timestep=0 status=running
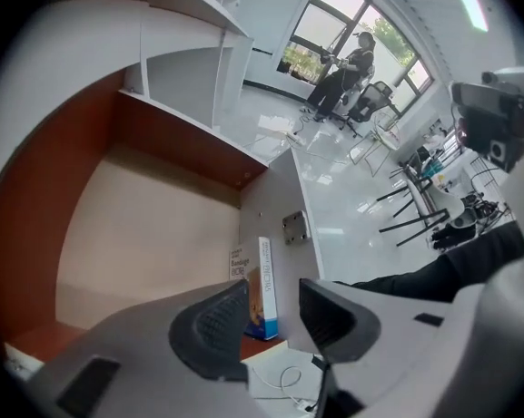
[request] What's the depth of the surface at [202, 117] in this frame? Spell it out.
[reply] Five hundred ninety-six millimetres.
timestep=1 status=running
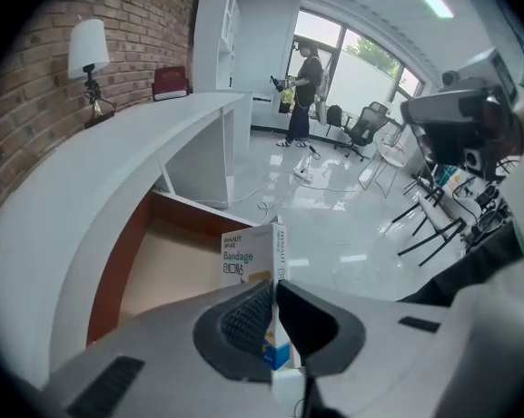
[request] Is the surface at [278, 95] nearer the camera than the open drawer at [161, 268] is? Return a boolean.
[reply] False
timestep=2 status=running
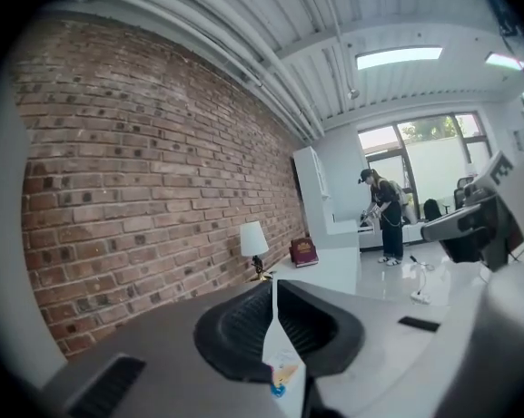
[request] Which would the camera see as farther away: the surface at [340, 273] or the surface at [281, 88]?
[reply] The surface at [281, 88].
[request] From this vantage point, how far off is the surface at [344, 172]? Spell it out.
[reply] Two thousand three hundred sixty-four millimetres.
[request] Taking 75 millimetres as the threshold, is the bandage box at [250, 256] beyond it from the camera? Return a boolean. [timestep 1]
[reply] True
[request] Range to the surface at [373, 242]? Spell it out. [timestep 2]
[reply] Two thousand one hundred ten millimetres.
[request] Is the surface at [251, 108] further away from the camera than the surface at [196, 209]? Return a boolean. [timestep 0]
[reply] True
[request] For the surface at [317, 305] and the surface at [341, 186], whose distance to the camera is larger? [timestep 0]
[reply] The surface at [341, 186].
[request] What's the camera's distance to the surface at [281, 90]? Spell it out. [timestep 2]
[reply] One thousand two hundred sixty-seven millimetres.
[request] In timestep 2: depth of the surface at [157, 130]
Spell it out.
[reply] Five hundred seventeen millimetres.
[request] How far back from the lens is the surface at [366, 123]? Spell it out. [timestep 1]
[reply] One thousand six hundred eighty-two millimetres.
